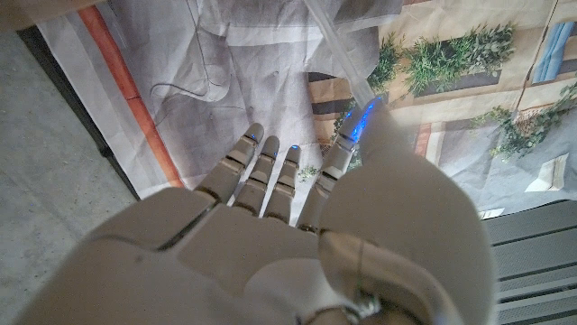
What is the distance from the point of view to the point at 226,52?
18.11 inches

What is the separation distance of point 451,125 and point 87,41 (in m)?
0.908

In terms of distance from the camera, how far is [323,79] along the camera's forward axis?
512 mm

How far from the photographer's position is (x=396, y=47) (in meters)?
0.454

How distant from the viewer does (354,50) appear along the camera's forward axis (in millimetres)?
465

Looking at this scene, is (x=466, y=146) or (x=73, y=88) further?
(x=466, y=146)

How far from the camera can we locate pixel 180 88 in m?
0.492

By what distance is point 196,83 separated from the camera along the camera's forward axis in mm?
486

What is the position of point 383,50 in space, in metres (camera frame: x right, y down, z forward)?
(0.207, -0.250, 0.454)

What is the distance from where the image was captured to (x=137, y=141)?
545 mm

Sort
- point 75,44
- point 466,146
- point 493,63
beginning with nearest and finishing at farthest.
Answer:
1. point 75,44
2. point 493,63
3. point 466,146

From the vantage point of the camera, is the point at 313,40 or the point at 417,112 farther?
the point at 417,112

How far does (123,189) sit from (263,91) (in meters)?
0.512

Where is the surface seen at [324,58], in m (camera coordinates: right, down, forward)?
(0.078, -0.252, 0.492)

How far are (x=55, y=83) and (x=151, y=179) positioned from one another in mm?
280

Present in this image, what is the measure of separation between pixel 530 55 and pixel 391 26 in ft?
1.152

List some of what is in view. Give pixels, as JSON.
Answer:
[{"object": "thin clear pipette", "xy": [336, 44]}]

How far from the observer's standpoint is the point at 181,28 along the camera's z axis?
17.26 inches
